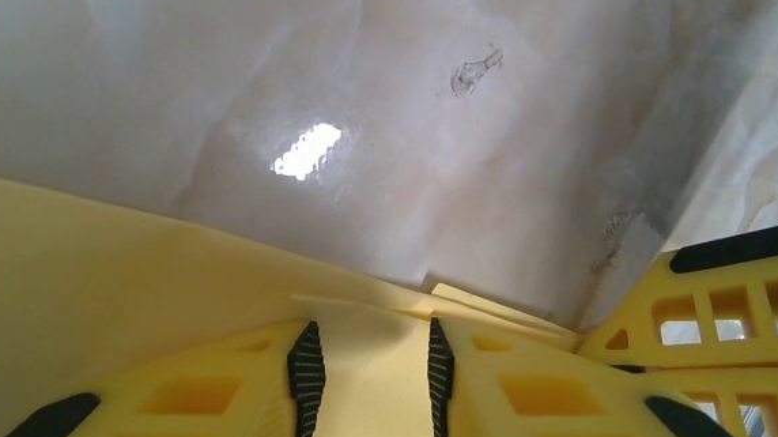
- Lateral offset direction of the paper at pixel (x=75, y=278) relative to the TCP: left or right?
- left
